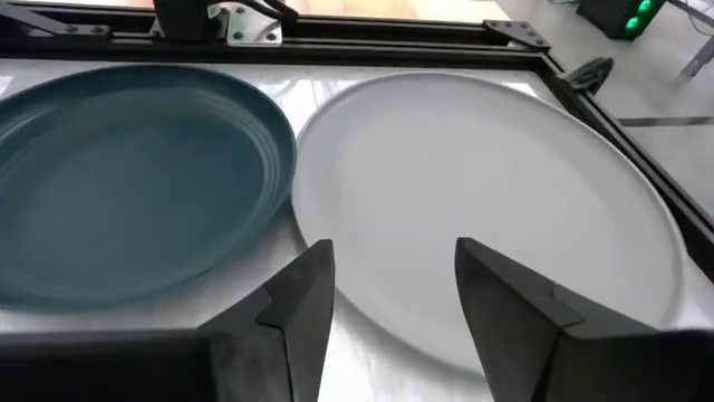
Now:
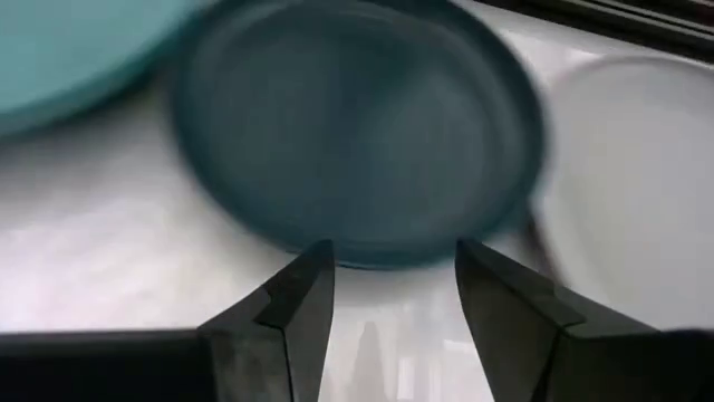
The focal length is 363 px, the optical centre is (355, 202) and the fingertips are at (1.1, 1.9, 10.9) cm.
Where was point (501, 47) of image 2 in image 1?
[260, 97]
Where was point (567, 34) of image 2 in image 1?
[329, 72]
